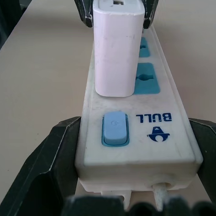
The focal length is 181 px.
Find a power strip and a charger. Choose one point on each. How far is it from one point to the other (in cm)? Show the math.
Power strip: pixel (133, 134), depth ≈ 8.4 cm
Charger: pixel (114, 47), depth ≈ 8.2 cm
Gap in the image plane ≈ 4.1 cm
Depth gap = 8.4 − 8.2 = 0.2 cm
Distance = √(gap in the image plane² + depth gap²) = √(4.1² + 0.2²) = 4.1 cm
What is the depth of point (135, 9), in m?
0.080
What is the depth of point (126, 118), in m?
0.090
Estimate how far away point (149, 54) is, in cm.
12.7
